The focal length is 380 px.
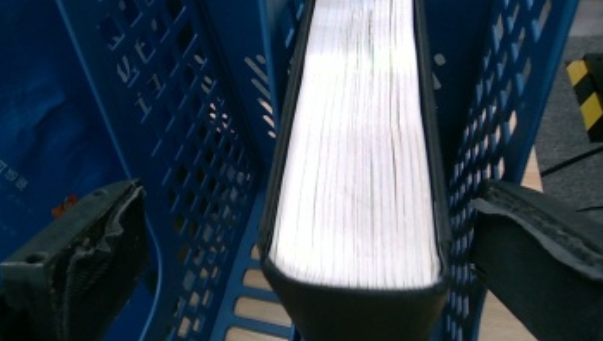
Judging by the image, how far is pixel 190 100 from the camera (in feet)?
0.739

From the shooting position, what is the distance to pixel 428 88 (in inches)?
4.15

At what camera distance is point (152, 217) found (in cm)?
19.8

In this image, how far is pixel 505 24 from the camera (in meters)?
0.160

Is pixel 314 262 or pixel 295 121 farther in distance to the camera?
pixel 295 121

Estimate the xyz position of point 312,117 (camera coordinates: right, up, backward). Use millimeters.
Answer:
(3, 15, -107)

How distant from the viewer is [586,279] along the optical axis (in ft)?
0.211

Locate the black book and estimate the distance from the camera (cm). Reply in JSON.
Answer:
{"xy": [360, 136], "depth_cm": 10.0}

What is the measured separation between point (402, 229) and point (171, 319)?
197mm

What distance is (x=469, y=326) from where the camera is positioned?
0.596ft

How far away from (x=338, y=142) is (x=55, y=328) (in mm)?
73

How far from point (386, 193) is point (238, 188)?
232 millimetres

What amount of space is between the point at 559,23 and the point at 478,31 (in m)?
0.110

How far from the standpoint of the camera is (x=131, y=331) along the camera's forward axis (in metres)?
0.242

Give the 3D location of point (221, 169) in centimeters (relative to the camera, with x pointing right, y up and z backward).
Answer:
(-6.1, 0.1, -27.9)

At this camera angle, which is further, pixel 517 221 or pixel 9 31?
pixel 9 31

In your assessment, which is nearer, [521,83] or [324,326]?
[324,326]

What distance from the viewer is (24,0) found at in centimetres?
14.1

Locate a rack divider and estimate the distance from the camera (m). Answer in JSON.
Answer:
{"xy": [197, 162], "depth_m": 0.239}
